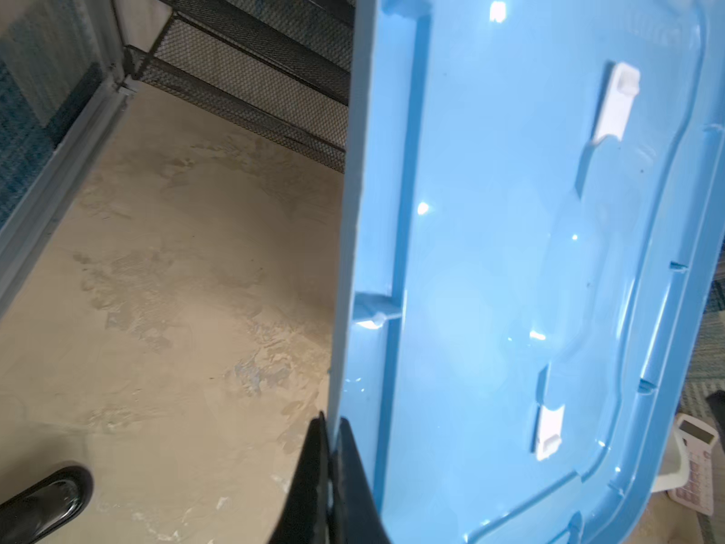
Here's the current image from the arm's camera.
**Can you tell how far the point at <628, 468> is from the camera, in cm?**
21.9 centimetres

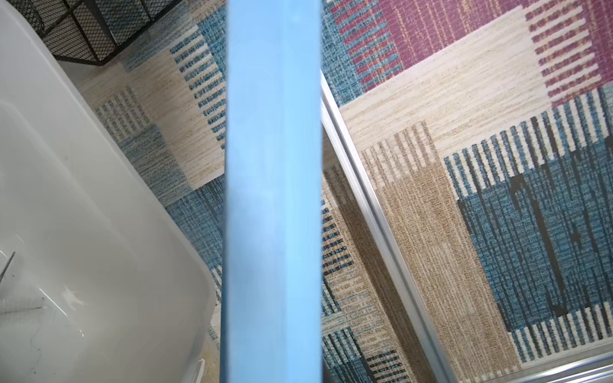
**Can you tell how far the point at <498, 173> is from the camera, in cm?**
47.3 centimetres

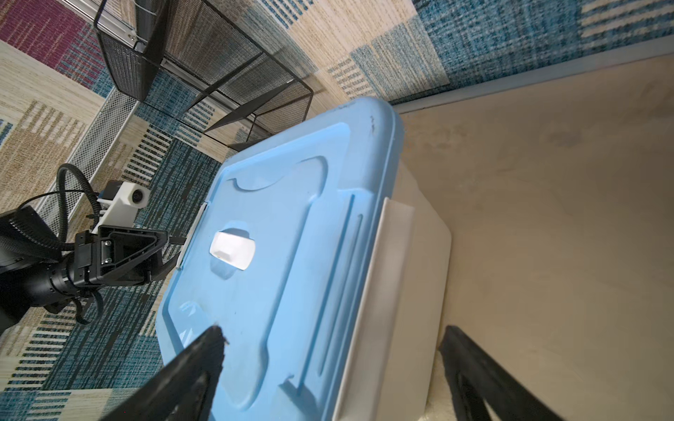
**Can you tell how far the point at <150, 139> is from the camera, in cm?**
66.1 centimetres

